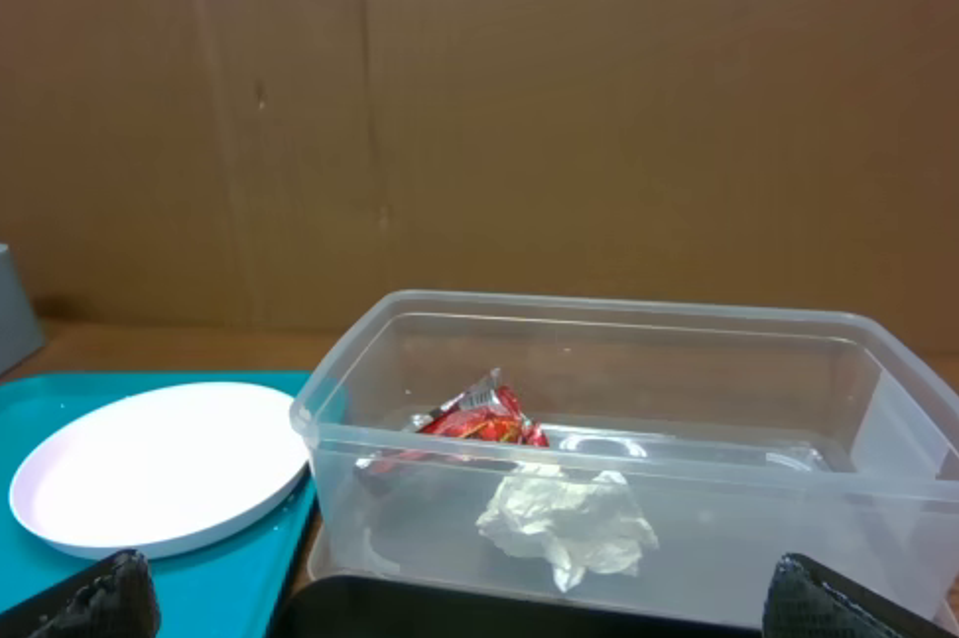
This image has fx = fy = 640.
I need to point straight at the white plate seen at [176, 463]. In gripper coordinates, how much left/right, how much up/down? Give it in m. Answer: Left 0.193 m, down 0.177 m.
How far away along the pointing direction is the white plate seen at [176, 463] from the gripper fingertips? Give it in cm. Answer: Approx. 28.9 cm.
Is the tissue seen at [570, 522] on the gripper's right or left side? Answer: Right.
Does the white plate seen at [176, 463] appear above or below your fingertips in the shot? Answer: Above.
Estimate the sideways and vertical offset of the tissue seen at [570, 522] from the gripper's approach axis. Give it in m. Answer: Right 0.051 m, down 0.124 m.
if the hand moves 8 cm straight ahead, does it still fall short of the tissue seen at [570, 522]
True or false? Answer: True.
